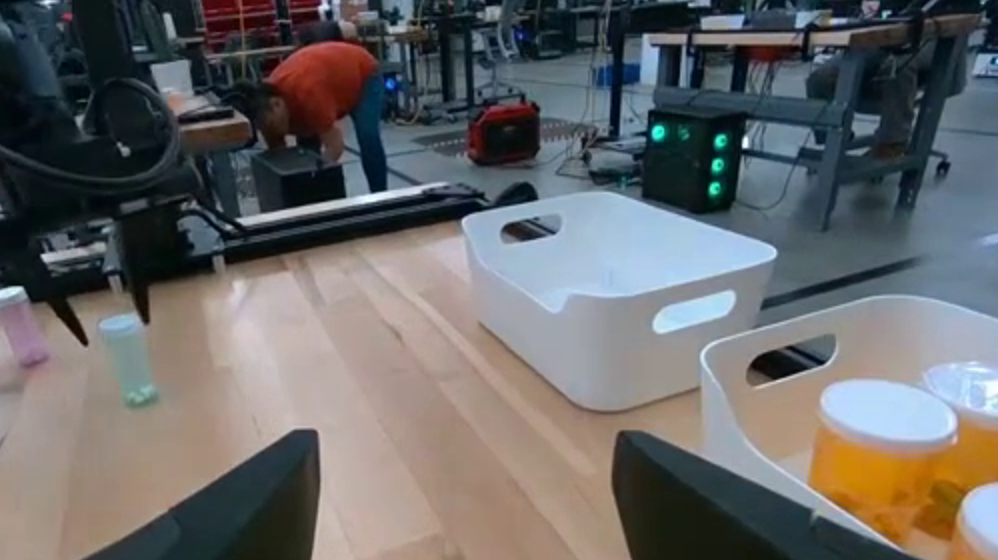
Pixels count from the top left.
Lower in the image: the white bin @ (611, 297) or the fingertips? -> The fingertips.
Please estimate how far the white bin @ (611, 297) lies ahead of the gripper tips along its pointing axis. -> Approximately 24.4 cm.
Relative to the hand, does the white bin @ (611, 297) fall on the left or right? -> Right.
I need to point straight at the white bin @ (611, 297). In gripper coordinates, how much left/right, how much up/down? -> Right: 9.9 cm and down: 3.5 cm.
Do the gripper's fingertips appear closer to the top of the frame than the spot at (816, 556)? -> Yes.
